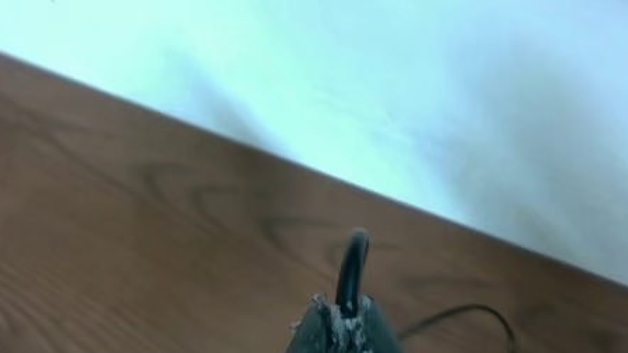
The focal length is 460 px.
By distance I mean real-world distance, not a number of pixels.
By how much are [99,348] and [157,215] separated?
0.579 feet

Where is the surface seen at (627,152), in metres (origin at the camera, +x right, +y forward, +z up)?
(0.286, 0.400, 0.022)

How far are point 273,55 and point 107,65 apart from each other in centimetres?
32.2

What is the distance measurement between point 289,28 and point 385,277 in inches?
12.31

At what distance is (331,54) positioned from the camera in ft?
1.552

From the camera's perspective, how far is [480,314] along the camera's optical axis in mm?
530

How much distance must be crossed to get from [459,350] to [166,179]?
449mm

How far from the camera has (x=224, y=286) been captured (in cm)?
56.4

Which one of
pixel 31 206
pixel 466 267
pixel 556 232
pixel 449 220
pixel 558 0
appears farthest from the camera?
pixel 31 206

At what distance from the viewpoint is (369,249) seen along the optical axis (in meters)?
0.585

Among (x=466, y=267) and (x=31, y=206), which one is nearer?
(x=466, y=267)

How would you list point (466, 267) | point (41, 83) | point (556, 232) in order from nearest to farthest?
point (556, 232) → point (466, 267) → point (41, 83)

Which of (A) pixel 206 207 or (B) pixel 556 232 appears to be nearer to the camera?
(B) pixel 556 232

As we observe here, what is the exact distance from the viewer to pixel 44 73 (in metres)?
0.797

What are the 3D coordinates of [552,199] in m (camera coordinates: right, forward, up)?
(0.262, 0.488, -0.025)

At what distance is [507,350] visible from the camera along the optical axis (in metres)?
0.504

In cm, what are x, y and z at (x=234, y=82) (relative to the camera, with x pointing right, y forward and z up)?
(-10.0, 58.8, 12.0)

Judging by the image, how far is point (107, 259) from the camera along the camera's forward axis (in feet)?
1.945

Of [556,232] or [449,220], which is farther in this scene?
[449,220]

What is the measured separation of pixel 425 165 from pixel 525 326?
0.223 metres

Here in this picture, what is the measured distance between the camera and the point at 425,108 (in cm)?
47.2

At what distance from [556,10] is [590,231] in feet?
0.920

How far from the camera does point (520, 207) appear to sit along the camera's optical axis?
20.53 inches
